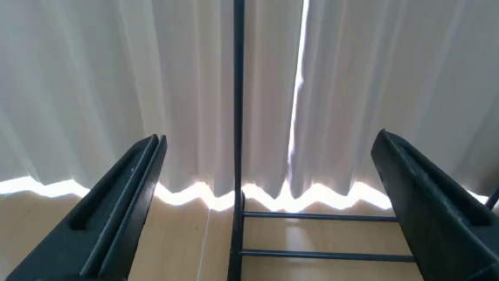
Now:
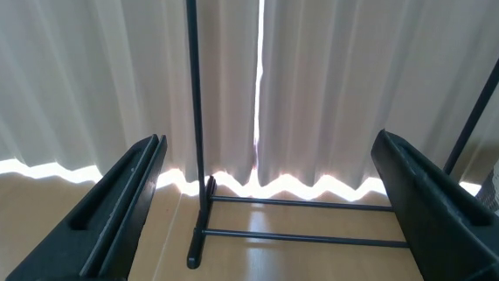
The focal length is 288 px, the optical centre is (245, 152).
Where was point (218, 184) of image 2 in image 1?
[247, 197]
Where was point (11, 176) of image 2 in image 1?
[25, 195]
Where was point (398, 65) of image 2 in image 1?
[446, 69]
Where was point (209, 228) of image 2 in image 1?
[244, 247]
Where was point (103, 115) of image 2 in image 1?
[125, 128]
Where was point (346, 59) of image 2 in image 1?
[391, 64]
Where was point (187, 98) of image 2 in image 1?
[218, 109]
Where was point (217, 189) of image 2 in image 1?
[246, 203]
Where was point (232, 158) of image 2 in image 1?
[262, 169]
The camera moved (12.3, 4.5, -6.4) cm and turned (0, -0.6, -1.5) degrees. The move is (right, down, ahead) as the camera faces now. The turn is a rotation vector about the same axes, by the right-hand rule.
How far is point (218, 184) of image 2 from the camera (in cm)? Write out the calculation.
Match in image 1: (247, 197)
Lens distortion: small
Without the rotation = (247, 197) rotated by (0, 0.6, 1.5) degrees = (249, 197)
Disparity in x = 249 - 218 = 31 px
Pixels from centre = 249 - 245 = 4 px
Depth = (focal length * move right - pixels from centre * move ahead) / disparity = (288 * 12.3 - 4 * (-6.4)) / 31 = (3542.4 - (-25.6)) / 31 = 3568 / 31 = 115.1 cm
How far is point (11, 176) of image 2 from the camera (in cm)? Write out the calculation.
Match in image 1: (25, 195)
Lens distortion: small
Without the rotation = (25, 195) rotated by (0, 0.6, 1.5) degrees = (29, 189)
Disparity in x = 29 - 11 = 18 px
Pixels from centre = 29 - 245 = -216 px
Depth = (focal length * move right - pixels from centre * move ahead) / disparity = (288 * 12.3 - (-216) * (-6.4)) / 18 = (3542.4 - 1382.4) / 18 = 2160 / 18 = 120.0 cm
